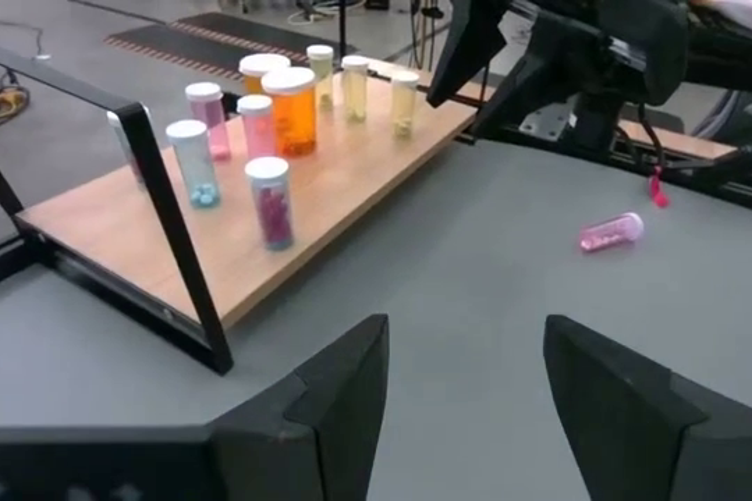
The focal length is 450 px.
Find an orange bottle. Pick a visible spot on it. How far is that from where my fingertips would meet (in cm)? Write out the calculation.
Where the fingertips would meet: pixel (469, 333), depth ~ 11.0 cm
Orange bottle: pixel (291, 112), depth ~ 38.8 cm
Forward = object depth - fingertip depth = 38.8 - 11.0 = 27.8 cm
Right of the fingertips ~ -12.7 cm
Down from the fingertips ~ -14.2 cm
Straight-line distance = sqrt(forward**2 + right**2 + down**2) = sqrt(27.8**2 + (-12.7)**2 + (-14.2)**2) = 33.7 cm
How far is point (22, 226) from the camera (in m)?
0.327
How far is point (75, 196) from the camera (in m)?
0.345
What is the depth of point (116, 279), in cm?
29.5
